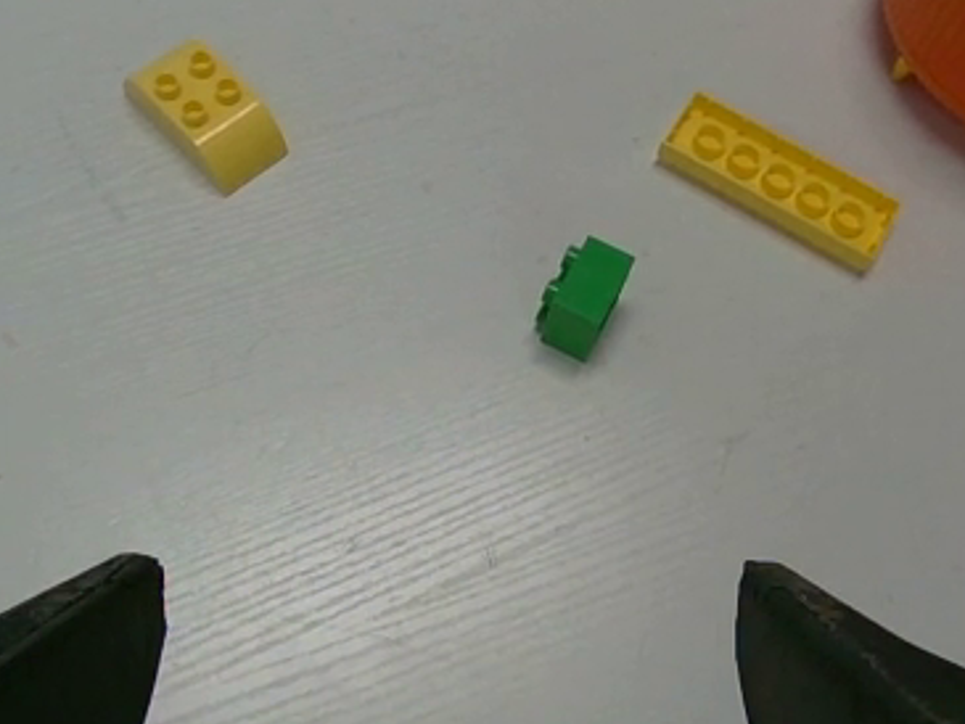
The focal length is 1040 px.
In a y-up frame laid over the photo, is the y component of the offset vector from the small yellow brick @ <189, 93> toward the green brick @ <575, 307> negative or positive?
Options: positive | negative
negative
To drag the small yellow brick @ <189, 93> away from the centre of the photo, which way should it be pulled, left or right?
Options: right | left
left
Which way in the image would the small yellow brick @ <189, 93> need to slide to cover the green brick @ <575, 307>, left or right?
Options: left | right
right
